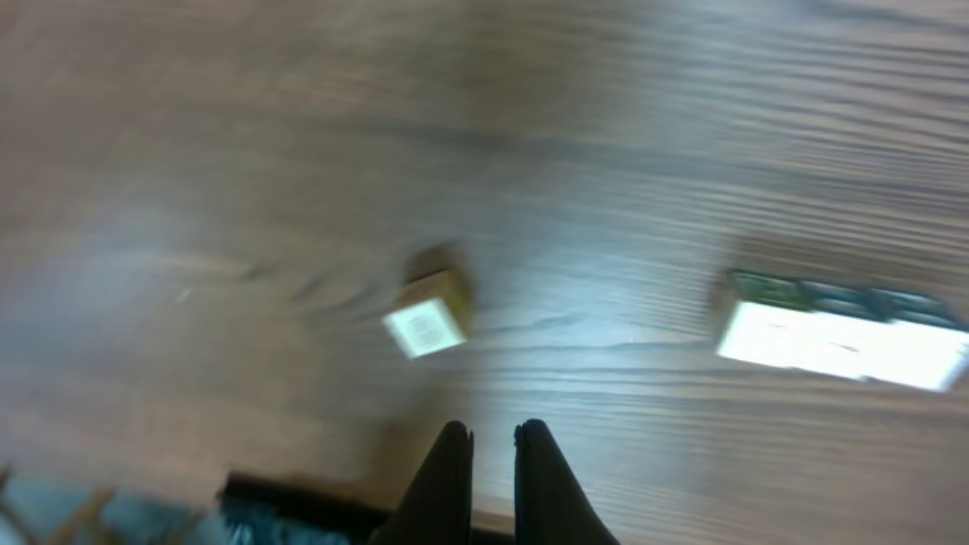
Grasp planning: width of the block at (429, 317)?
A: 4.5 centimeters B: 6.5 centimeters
A
